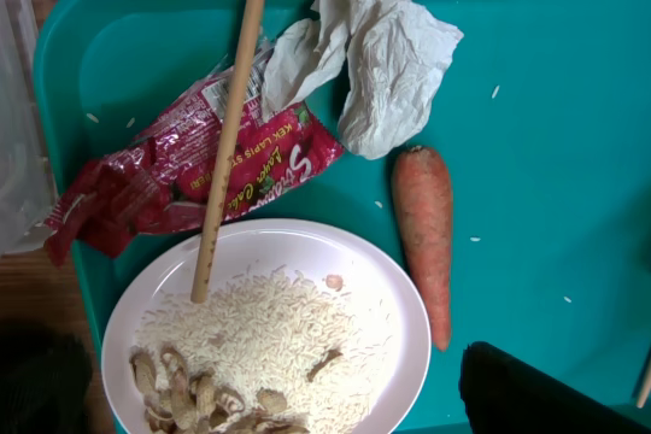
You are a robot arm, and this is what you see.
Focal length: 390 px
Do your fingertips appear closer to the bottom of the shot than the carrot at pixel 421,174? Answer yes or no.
Yes.
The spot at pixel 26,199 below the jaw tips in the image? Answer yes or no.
No.
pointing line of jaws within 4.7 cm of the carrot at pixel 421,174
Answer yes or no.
No
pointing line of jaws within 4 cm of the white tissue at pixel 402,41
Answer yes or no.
No
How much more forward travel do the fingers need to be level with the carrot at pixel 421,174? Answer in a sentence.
Moving straight along its axis, the tool tip reaches the level of the carrot at pixel 421,174 after 10.9 cm.
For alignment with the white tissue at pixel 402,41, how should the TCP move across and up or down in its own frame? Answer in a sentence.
Aligning the claw with the white tissue at pixel 402,41 in the gripper's own frame takes 4.5 cm to the right and 6.8 cm up.
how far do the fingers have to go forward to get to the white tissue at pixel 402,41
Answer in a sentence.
The forward offset of the white tissue at pixel 402,41 from the gripper's fingertips along the approach axis is 8.0 cm.
